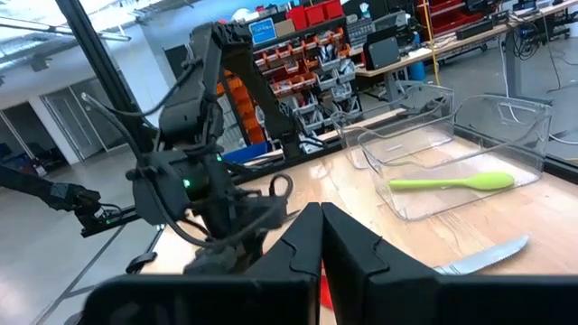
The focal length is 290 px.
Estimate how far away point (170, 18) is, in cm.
467.2
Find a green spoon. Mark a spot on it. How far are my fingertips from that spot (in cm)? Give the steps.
Where the fingertips would meet: at (318, 214), depth ≈ 10.9 cm
Green spoon: at (484, 181), depth ≈ 46.0 cm
Forward = object depth − fingertip depth = 46.0 − 10.9 = 35.1 cm
Right of the fingertips ≈ 29.8 cm
Down from the fingertips ≈ 0.8 cm
Total distance = √(forward² + right² + down²) = √(35.1² + 29.8² + 0.8²) = 46.1 cm
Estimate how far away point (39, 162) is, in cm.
461.6
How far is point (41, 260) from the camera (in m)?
2.891
